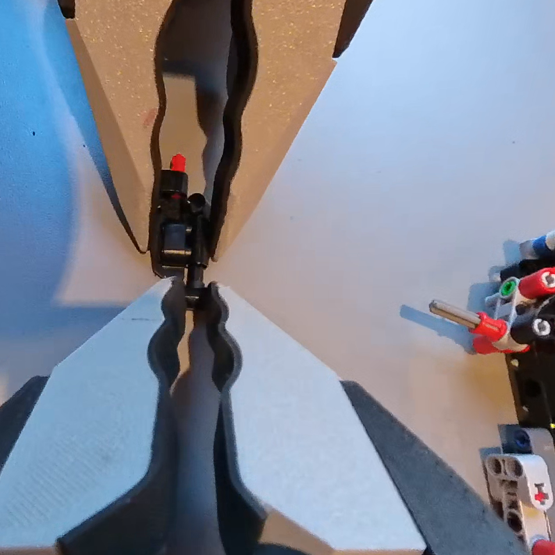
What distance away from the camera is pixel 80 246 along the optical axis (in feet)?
0.48

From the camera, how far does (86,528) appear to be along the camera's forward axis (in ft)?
0.19

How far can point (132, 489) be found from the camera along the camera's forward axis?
6.5 centimetres

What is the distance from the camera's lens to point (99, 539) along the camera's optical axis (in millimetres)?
59

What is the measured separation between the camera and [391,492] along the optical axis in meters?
0.07

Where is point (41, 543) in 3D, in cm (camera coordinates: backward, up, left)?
(-5.6, -3.6, 3.2)

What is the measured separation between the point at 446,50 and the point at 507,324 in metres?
0.12

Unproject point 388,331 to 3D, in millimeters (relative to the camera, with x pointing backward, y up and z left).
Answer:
(-170, -20, -36)

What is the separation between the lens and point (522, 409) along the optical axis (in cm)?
17.5

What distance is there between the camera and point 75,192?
0.15 metres

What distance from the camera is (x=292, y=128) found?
13.9 cm

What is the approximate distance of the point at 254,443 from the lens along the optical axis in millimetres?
78

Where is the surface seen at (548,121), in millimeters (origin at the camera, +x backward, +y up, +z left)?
(-226, 61, -108)
